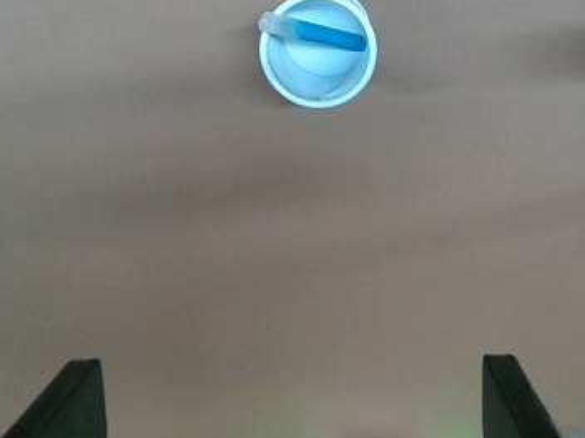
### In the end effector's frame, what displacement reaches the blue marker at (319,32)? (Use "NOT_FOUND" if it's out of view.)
Right by 0.0 cm, up by 10.1 cm, forward by 41.7 cm

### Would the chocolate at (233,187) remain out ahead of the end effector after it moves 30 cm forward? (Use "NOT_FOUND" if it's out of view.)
NOT_FOUND

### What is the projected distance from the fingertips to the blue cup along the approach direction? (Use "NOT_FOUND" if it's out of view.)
Approx. 42.9 cm

